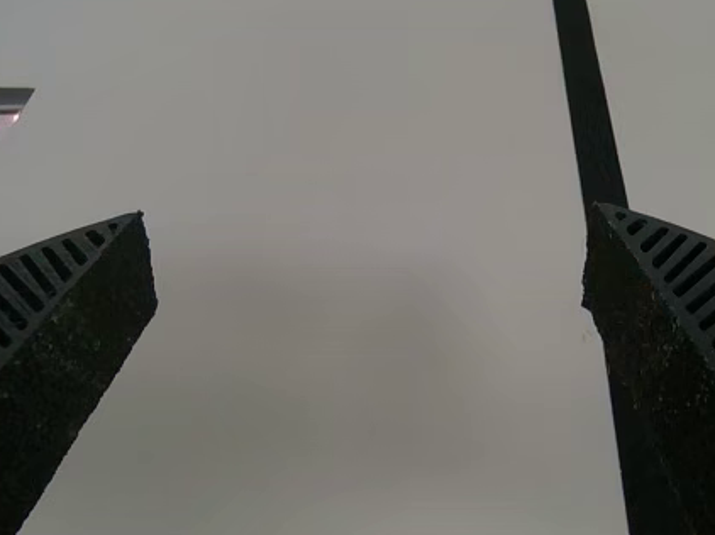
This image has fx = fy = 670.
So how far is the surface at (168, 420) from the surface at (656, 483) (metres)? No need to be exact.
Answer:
around 0.21 metres
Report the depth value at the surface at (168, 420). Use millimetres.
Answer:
around 301 millimetres
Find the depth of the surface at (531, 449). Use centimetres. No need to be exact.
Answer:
around 28 centimetres
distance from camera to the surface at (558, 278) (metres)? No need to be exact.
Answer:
around 0.33 metres
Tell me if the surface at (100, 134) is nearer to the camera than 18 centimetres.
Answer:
no
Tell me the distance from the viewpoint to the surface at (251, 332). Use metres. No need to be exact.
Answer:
around 0.33 metres
